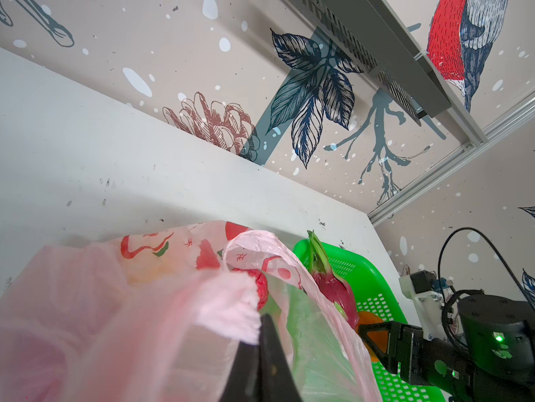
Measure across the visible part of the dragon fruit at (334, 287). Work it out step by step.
Physical size ≈ 13.9 cm
Edges: (310, 251), (357, 322)
Size in pixels = √((357 - 310)² + (322 - 251)²) = 85 px
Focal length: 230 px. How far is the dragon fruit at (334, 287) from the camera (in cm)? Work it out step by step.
Depth = focal length · physical size / size in pixels = 230 · 13.9 / 85 = 37.6 cm
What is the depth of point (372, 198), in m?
0.895
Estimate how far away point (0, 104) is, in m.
0.332
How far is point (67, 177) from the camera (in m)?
0.327
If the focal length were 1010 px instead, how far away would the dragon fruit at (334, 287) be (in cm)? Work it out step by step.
Depth = focal length · physical size / size in pixels = 1010 · 13.9 / 85 = 165.2 cm
